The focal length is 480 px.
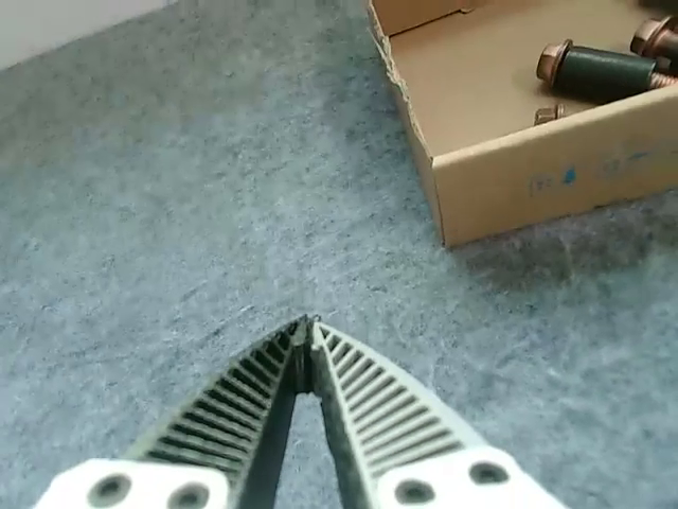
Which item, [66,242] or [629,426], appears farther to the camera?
[66,242]

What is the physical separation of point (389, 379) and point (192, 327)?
13.2cm

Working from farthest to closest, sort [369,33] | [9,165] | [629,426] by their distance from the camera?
[9,165] > [369,33] > [629,426]

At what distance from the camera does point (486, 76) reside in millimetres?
236

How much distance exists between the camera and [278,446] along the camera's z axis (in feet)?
0.33

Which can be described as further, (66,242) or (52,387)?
(66,242)

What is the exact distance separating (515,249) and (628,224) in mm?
41

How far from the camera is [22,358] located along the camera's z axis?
229 mm

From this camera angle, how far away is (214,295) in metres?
0.22

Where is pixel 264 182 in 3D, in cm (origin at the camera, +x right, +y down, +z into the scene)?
(-3.8, -3.7, 24.5)

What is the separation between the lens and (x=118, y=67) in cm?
35.3

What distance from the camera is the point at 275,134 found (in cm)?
26.2

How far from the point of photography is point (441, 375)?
168 millimetres

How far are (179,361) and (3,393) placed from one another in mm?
92

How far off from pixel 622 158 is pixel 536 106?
2.58 inches

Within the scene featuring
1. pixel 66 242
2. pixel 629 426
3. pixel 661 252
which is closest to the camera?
pixel 629 426

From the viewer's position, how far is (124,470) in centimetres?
7.4

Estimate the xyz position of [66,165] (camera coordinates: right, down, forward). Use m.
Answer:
(-0.172, -0.056, 0.304)

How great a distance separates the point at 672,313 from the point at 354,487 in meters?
0.13

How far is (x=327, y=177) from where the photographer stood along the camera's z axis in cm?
23.4

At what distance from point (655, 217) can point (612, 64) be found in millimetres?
68

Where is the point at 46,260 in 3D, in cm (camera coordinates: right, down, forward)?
(-16.0, 0.3, 26.2)

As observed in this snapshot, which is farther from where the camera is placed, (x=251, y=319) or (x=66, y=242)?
(x=66, y=242)
